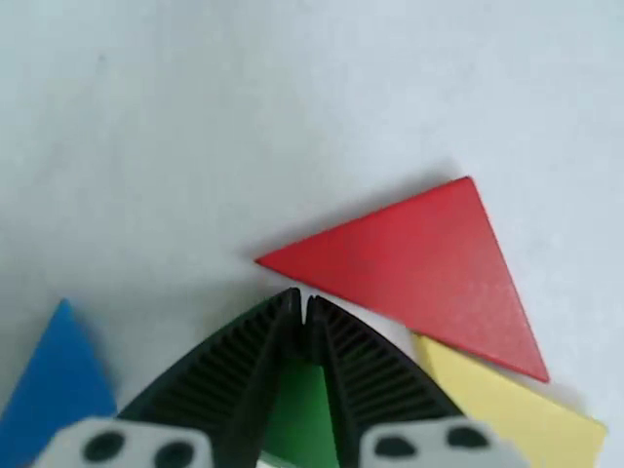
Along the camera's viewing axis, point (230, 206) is 11.8 cm out.
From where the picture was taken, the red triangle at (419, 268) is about 12.2 cm away.
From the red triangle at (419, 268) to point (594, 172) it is 6.3 cm.
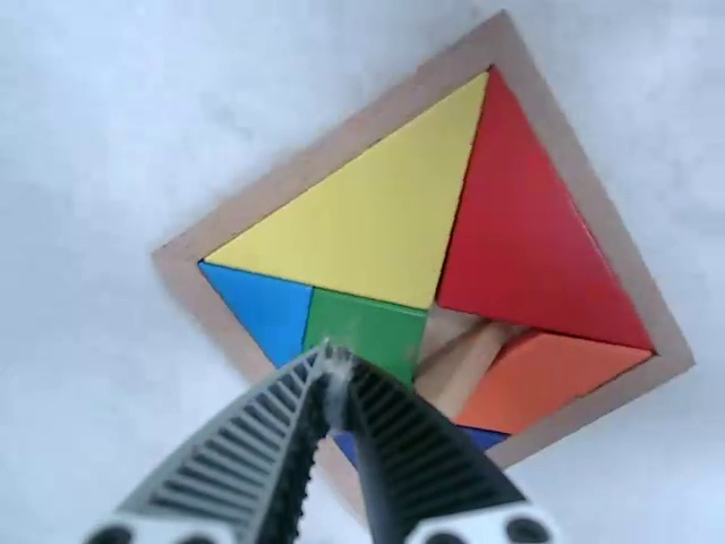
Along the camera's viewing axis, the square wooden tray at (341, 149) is 14.6 cm out.
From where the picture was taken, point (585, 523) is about 18.2 cm away.
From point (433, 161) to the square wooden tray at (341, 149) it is 2.6 cm.
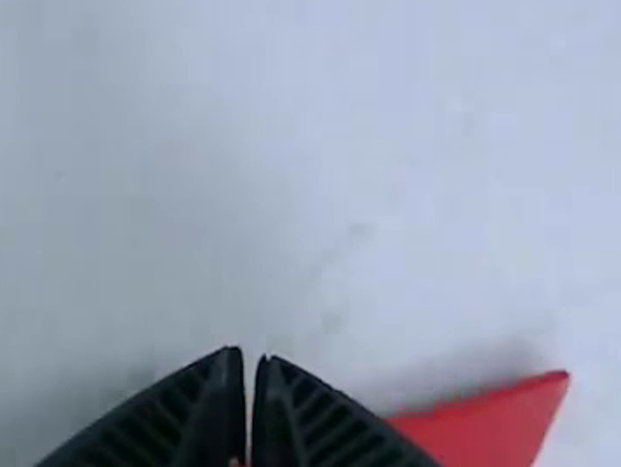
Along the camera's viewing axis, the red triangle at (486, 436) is 13.9 cm out.
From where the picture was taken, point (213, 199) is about 15.2 cm away.
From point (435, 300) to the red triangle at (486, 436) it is 2.7 cm.
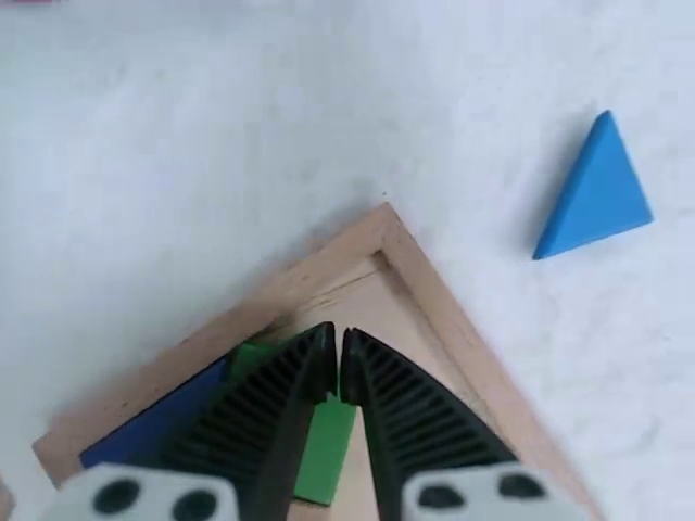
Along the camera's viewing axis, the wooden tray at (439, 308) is 13.9 cm out.
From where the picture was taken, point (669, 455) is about 14.6 cm away.
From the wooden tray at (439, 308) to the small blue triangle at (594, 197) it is 5.3 cm.
